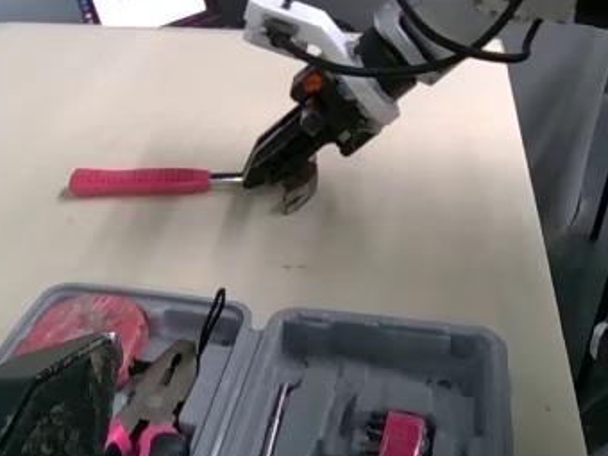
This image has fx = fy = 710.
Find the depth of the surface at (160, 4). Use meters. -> 1.035
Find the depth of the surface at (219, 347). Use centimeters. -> 33.7
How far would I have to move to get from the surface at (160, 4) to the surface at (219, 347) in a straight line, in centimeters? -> 81.1
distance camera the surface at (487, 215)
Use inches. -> 17.8
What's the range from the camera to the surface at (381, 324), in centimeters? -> 34.1
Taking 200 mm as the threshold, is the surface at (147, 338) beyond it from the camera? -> Yes.
